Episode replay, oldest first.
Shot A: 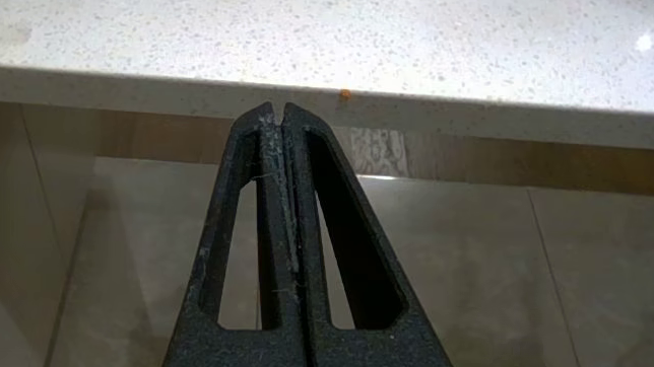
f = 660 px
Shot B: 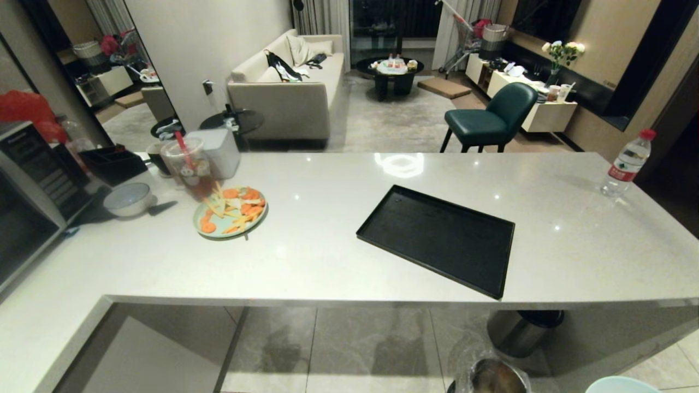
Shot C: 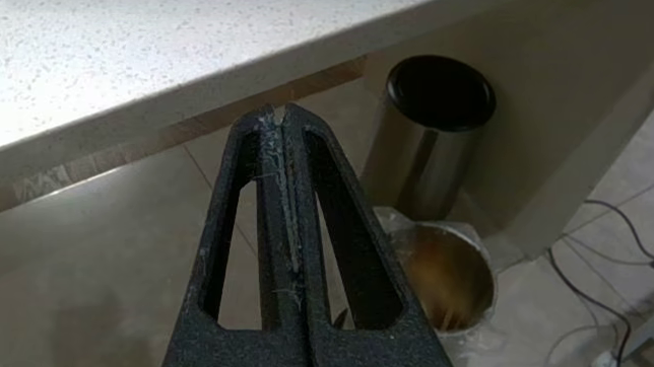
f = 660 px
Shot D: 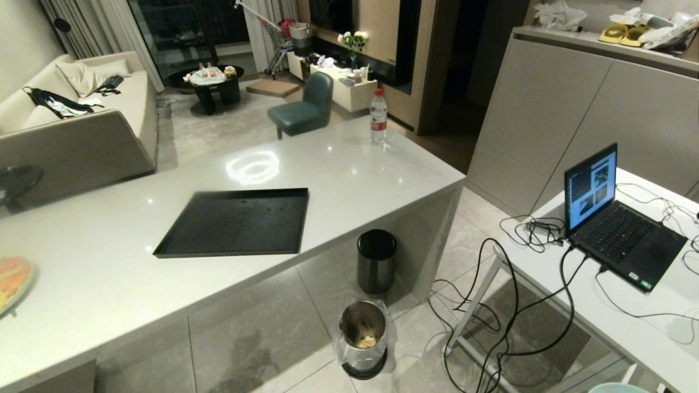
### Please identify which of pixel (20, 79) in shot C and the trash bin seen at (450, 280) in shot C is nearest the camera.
pixel (20, 79) in shot C

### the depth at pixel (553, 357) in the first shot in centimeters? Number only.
134

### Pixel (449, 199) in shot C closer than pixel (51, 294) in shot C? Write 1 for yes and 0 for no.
0

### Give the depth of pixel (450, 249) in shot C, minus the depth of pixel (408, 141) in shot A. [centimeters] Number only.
-52

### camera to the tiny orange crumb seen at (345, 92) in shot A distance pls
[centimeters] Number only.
47

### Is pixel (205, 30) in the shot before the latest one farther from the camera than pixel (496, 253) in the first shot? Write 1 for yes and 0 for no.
0

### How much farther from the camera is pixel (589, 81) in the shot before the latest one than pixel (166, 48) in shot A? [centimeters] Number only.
71

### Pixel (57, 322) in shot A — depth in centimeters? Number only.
115

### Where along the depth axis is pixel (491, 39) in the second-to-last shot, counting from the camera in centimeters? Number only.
133

